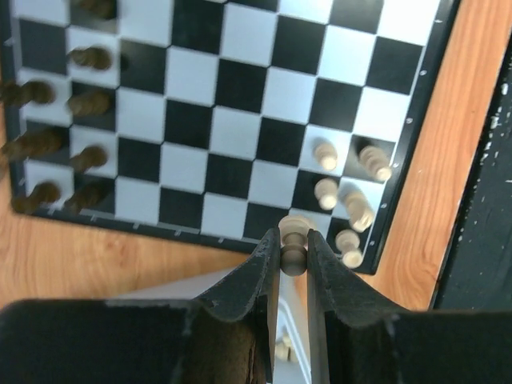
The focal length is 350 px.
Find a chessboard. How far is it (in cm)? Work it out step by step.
Location: (233, 83)
Opposite edges: (7, 136), (417, 136)
Size in pixels = 417 - 7 = 410 px
Real size ~ 28.4 cm
Distance = focal length * real size / size in pixels = 350 * 28.4 / 410 = 24.2 cm
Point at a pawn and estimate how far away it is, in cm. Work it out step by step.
Location: (45, 195)
Opposite edges: (13, 208), (57, 187)
Size in pixels = sqrt((57 - 13)**2 + (208 - 187)**2) = 49 px
Real size ~ 3.1 cm
Distance = focal length * real size / size in pixels = 350 * 3.1 / 49 = 22.1 cm
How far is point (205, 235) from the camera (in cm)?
26.5
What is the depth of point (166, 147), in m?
0.24
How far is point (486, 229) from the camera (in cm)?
28.2
